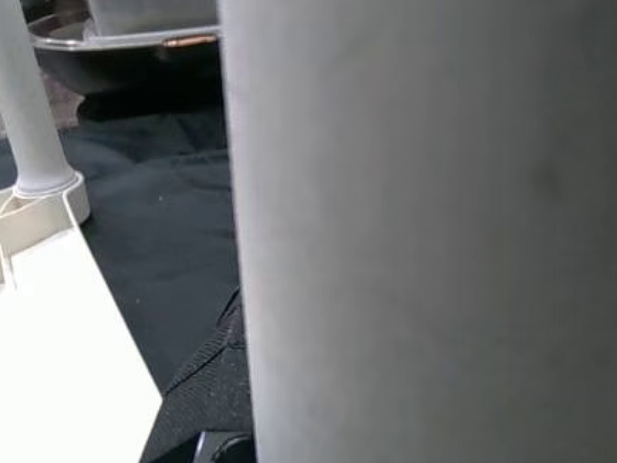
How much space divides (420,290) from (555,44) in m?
0.022

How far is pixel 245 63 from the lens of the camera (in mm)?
49

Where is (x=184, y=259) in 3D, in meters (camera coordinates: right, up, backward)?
(-0.090, -0.019, -0.425)

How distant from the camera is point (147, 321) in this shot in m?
0.365

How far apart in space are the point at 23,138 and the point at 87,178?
9.6 cm

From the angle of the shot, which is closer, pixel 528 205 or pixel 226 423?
pixel 528 205

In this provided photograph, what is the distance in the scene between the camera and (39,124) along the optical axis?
1.471ft

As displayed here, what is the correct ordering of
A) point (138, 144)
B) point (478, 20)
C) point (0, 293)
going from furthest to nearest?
point (138, 144) > point (0, 293) > point (478, 20)

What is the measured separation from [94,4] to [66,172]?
11.23 inches

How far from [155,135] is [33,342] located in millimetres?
316

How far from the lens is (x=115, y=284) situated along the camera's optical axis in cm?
39.9

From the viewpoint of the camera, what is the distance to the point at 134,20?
672 mm

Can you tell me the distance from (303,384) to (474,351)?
17 millimetres

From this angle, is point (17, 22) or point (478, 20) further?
point (17, 22)

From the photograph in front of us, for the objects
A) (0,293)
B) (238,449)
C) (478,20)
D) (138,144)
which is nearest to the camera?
(478,20)

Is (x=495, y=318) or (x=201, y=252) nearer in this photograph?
(x=495, y=318)

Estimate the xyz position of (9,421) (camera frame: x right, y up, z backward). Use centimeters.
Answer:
(-15.5, -9.8, -31.5)

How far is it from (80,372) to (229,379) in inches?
11.48

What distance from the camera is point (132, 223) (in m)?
0.473

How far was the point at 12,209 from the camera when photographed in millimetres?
467

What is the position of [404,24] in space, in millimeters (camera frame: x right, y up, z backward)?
(7, 15, -40)

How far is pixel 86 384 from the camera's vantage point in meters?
0.324

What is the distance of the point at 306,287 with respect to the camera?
5.2cm
